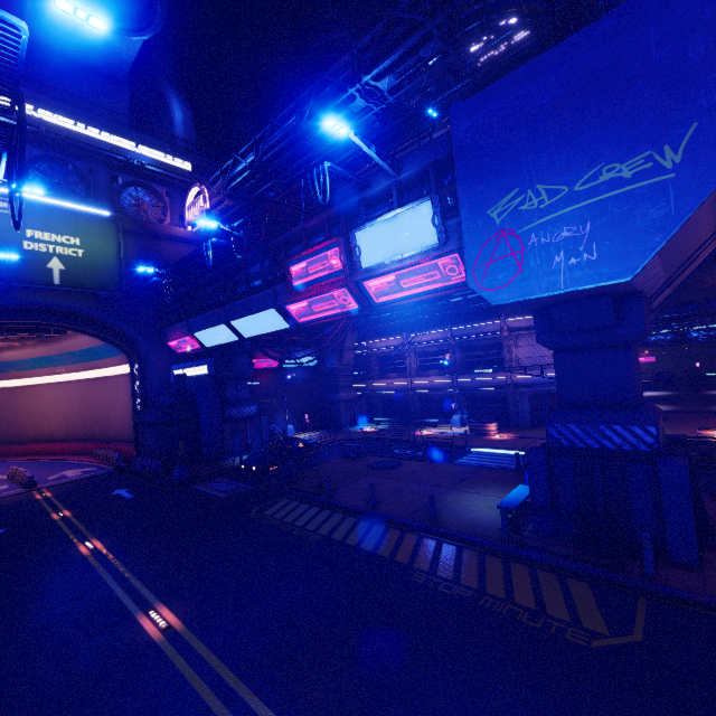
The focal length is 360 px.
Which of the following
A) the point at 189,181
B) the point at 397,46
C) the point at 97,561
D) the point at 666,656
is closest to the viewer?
the point at 666,656

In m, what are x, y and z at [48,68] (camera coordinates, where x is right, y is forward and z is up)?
(-27.61, 31.95, 25.81)

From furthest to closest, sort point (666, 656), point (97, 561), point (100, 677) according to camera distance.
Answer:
point (97, 561)
point (100, 677)
point (666, 656)

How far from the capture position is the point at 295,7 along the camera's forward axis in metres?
46.9

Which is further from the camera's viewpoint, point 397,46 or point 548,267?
point 397,46

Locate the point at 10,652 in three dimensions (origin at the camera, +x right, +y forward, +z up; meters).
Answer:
(-8.42, 8.68, -7.15)

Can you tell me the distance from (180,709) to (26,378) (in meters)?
47.2

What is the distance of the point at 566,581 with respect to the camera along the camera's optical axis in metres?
9.51

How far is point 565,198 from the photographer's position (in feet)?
29.1

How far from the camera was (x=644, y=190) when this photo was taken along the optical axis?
785cm

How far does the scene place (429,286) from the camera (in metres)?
12.8

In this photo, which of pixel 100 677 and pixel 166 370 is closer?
pixel 100 677

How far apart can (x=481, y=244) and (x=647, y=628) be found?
9807 mm

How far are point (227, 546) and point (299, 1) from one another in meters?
63.5

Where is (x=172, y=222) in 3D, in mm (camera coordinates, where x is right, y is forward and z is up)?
(-16526, 31953, 12132)

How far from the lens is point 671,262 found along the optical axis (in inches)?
403

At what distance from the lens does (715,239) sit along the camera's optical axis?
12.3 meters

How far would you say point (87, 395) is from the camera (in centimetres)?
3659

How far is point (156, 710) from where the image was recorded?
266 inches

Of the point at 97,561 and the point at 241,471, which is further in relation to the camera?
the point at 241,471

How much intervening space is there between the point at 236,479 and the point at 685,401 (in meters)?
42.2

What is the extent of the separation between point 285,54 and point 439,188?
49.5 meters

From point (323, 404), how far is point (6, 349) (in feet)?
106
